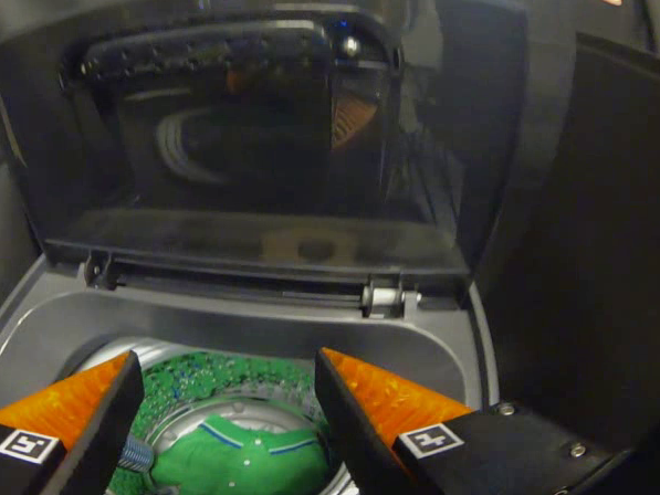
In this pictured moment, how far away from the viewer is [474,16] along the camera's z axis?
0.15 metres

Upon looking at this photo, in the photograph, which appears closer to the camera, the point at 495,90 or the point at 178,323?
the point at 495,90

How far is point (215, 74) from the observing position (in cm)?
16.2

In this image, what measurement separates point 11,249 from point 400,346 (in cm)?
69.3

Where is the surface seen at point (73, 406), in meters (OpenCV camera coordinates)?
(-0.076, 0.063, 0.085)

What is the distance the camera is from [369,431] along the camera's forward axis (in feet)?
0.31

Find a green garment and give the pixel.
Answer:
[234,471]

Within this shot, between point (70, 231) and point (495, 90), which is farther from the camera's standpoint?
point (70, 231)

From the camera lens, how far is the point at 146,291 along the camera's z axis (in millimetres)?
269

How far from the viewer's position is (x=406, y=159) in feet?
0.68

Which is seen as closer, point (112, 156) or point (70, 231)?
point (112, 156)

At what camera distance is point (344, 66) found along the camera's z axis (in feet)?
0.54

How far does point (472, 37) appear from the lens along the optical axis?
0.16 meters

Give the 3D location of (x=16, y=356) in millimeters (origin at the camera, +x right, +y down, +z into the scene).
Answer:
(-250, 119, 207)

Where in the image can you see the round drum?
(339, 492)

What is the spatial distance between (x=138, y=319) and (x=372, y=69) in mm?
280

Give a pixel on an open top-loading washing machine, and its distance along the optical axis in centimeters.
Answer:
(35, 328), 22.9 centimeters

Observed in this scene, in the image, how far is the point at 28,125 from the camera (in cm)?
17.2

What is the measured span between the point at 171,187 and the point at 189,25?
12.0cm

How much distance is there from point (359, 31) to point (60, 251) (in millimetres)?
308
